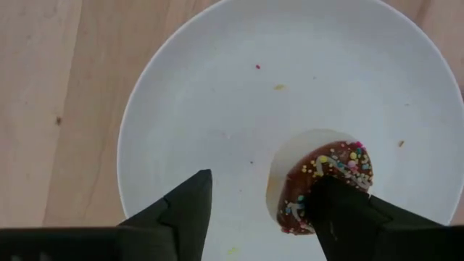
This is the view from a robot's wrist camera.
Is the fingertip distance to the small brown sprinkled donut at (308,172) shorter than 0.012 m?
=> No.
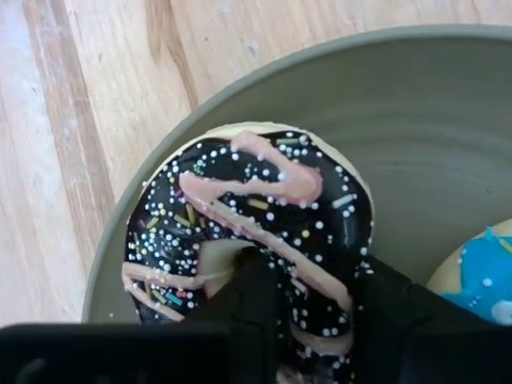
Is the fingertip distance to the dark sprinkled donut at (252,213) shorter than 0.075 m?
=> Yes.
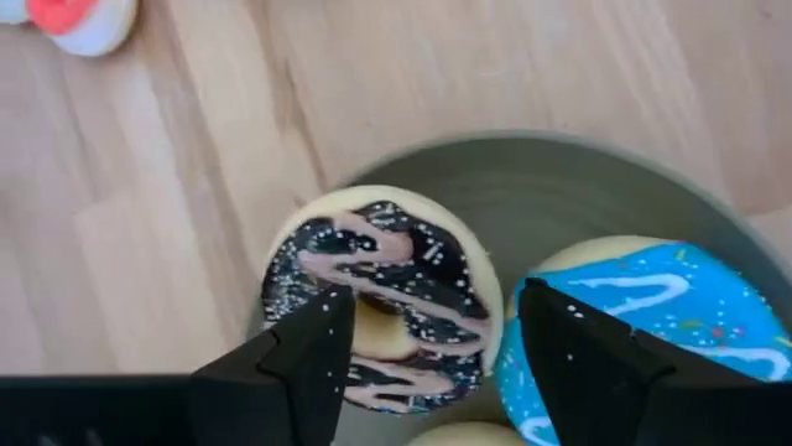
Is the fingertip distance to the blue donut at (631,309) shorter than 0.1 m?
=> Yes.
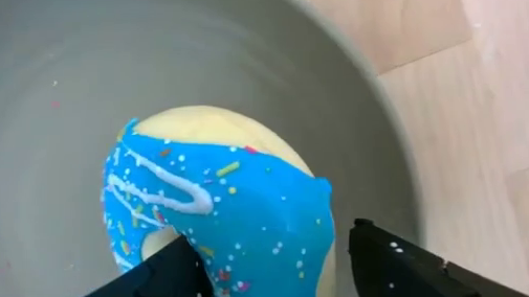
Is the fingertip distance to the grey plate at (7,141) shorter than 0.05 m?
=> No.
